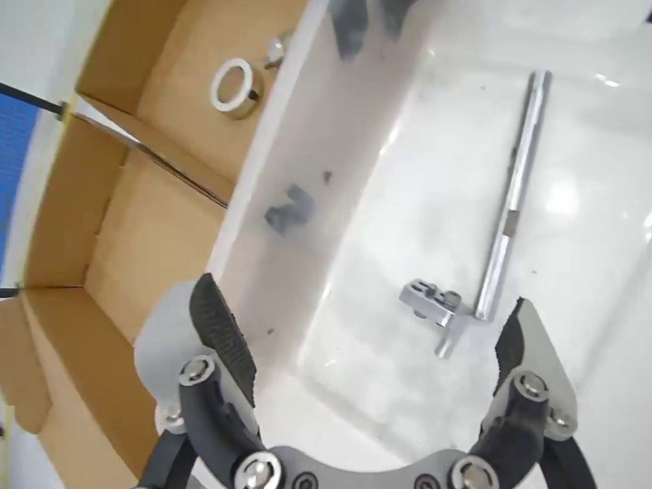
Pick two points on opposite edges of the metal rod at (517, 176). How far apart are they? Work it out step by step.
Physical size ≈ 16.0 cm
Opposite edges: (483, 320), (543, 70)
Size in pixels = √((543 − 483)² + (320 − 70)²) = 257 px
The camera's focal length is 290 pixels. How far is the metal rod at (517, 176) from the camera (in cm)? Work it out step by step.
Distance = focal length × physical size / size in pixels = 290 × 16.0 / 257 = 18.1 cm
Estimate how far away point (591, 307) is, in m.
0.159
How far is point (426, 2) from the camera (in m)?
0.176
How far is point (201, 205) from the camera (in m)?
0.279
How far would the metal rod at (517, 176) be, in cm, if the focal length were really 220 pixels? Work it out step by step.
Distance = focal length × physical size / size in pixels = 220 × 16.0 / 257 = 13.7 cm
